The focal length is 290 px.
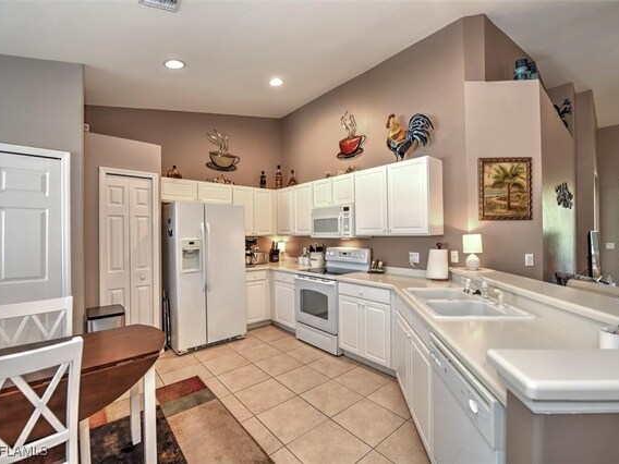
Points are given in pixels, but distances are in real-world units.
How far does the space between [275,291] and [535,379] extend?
3.85m

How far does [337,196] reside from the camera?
3740 millimetres

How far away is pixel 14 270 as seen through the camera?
263cm

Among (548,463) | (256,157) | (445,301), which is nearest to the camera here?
(548,463)

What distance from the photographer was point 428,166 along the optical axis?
9.16ft

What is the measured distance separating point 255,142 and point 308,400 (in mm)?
4077

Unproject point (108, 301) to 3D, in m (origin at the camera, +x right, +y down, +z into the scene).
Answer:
(-2.19, 0.76, 3.31)

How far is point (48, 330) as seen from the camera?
217 centimetres

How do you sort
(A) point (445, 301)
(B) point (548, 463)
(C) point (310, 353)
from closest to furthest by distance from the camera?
(B) point (548, 463) → (A) point (445, 301) → (C) point (310, 353)

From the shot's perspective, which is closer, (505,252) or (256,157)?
(505,252)

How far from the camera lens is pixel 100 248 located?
3.25m

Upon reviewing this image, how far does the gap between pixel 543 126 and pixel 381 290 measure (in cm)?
223

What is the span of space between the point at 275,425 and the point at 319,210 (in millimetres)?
2494

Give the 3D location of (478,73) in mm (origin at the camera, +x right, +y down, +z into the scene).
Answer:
(1644, -1534, 2784)

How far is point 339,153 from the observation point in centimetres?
413

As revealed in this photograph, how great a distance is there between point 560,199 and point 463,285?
206 centimetres

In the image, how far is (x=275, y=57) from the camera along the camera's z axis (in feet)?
10.6

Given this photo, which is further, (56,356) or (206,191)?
(206,191)

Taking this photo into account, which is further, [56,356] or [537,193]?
[537,193]

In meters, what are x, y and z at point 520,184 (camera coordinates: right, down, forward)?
(2.03, -0.46, 2.75)

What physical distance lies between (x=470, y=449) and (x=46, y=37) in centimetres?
414

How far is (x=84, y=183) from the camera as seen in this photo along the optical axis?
3.17 meters

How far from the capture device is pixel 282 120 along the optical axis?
17.4ft
